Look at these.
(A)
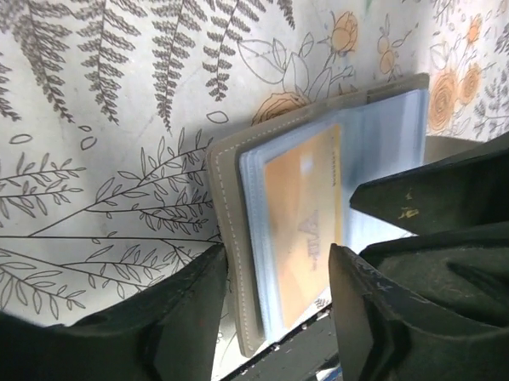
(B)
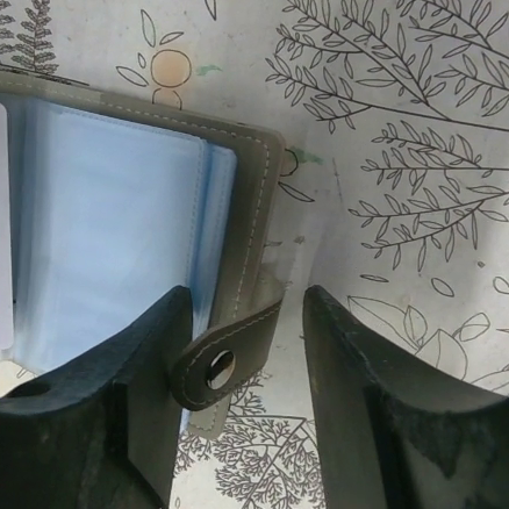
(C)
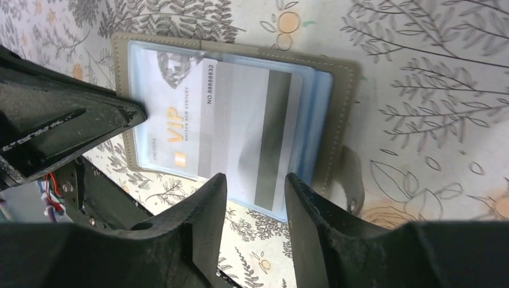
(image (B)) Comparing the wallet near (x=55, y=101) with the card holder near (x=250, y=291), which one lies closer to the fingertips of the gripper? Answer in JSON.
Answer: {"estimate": "card holder"}
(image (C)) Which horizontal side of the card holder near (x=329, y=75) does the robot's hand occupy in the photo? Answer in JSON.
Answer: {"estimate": "left"}
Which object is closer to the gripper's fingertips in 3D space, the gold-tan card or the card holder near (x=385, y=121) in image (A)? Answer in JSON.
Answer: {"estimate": "gold-tan card"}
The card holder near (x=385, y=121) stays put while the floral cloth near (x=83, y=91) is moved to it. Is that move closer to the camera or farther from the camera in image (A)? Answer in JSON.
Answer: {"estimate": "farther"}
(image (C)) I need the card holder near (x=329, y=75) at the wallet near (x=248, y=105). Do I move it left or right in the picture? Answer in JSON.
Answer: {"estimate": "left"}
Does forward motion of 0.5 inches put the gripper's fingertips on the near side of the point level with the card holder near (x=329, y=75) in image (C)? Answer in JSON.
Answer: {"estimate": true}
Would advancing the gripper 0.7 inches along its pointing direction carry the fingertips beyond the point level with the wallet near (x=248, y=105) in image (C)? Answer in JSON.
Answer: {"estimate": false}
